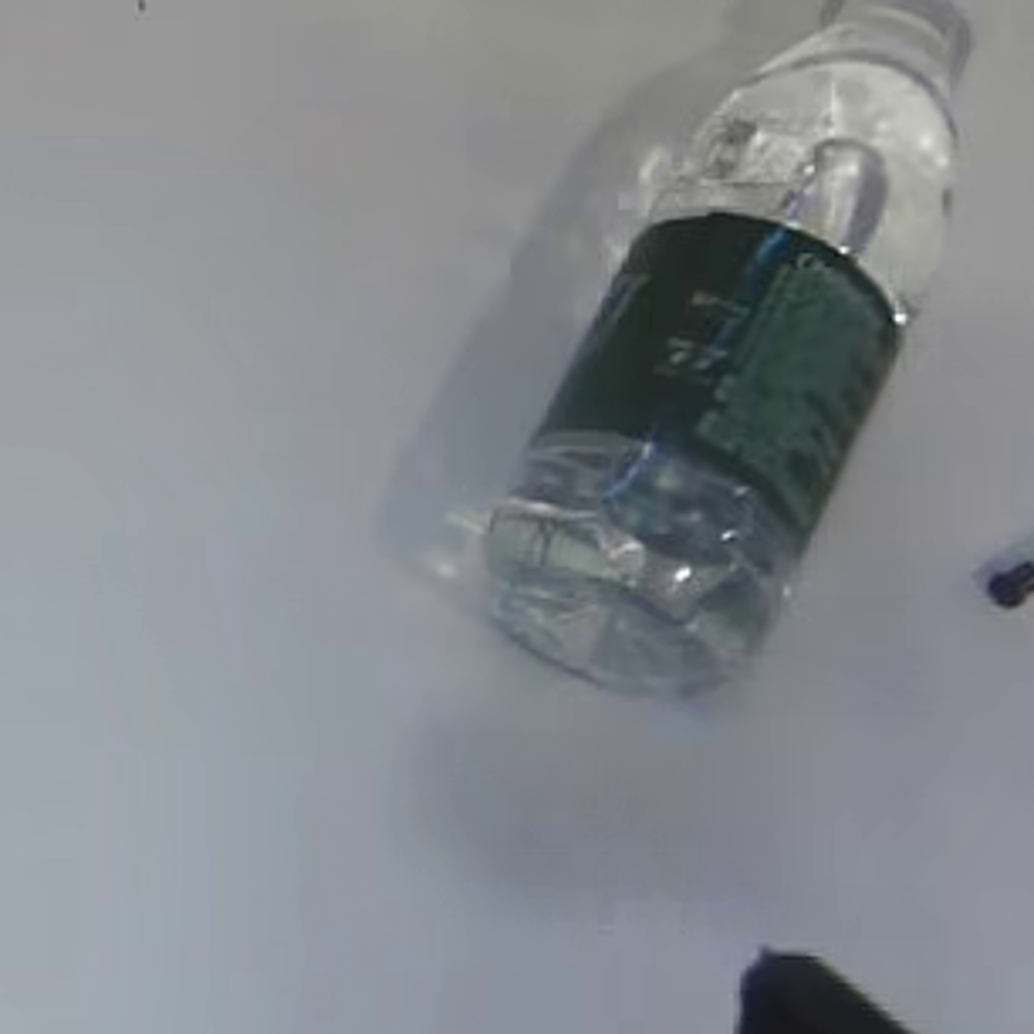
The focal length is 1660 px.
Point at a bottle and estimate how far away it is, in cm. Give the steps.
Pixel: (680, 468)
Edges: (638, 240), (887, 369)
Apparent size = √((887 − 638)² + (369 − 240)²) = 280 px
True size ≈ 5.6 cm
Depth = focal length × true size ÷ apparent size = 1660 × 5.6 ÷ 280 = 33.2 cm
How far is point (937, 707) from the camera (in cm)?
36.4
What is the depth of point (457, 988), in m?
0.341
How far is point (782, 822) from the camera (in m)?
0.355
